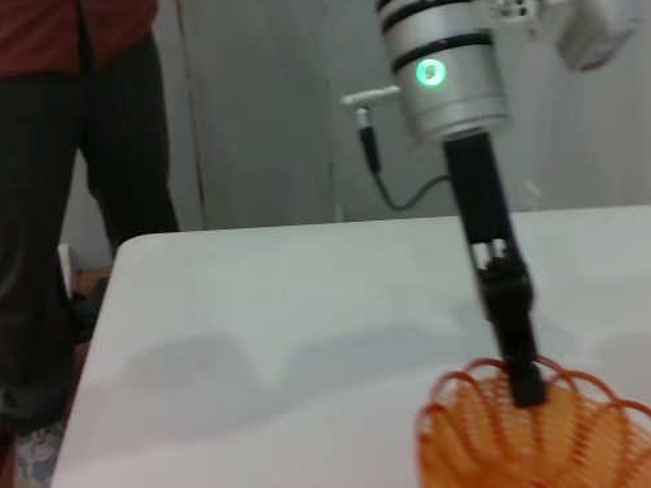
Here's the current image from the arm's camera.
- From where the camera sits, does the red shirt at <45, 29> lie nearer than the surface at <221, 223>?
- Yes.
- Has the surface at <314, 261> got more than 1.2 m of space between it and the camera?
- No.
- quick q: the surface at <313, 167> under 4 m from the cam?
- Yes.
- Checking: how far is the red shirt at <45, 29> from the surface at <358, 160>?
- 0.9 m.
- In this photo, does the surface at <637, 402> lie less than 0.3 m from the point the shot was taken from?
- No.
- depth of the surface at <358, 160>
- 1.8 m.
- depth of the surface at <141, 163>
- 1.4 m.
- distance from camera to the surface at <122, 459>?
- 0.5 m.
